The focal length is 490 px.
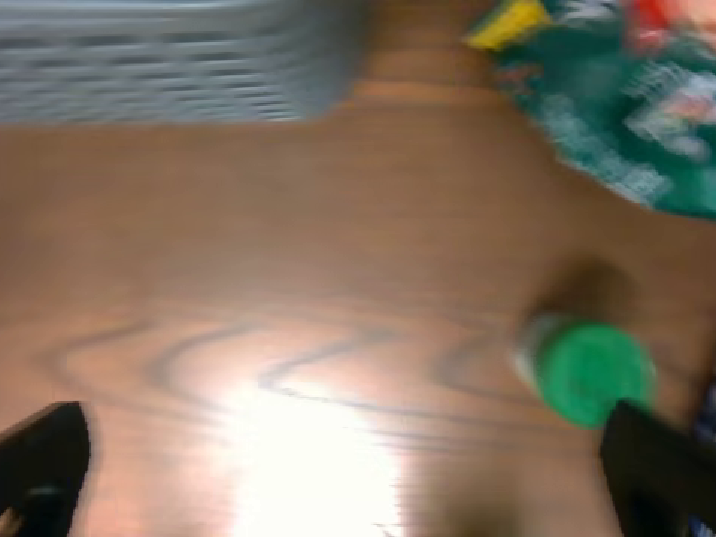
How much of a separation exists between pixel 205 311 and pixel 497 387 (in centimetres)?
24.6

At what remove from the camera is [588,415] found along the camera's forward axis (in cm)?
30.0

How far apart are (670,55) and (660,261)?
0.15 m

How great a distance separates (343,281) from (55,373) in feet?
0.86

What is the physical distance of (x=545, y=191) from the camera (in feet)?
1.25

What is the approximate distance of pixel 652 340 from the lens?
38.0cm

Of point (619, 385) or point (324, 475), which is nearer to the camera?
point (619, 385)

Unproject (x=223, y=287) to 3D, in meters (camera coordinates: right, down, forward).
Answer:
(-0.112, 0.015, 0.398)

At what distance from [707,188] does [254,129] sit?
1.051 feet

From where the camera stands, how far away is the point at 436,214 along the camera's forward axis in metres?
0.39

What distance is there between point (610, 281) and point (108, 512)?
0.46 meters

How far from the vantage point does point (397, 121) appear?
1.273 ft

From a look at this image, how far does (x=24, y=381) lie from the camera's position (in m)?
0.41

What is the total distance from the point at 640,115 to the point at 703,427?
0.781ft

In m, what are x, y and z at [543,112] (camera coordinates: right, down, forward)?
(0.134, -0.113, 0.350)

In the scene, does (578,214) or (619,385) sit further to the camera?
(578,214)

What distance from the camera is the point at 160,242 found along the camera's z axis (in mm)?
401

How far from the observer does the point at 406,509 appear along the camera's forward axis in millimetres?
394

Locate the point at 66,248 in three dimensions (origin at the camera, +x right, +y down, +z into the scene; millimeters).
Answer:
(-249, -17, 405)

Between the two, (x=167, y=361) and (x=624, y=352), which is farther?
(x=167, y=361)

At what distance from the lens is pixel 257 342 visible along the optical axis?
39.8 cm
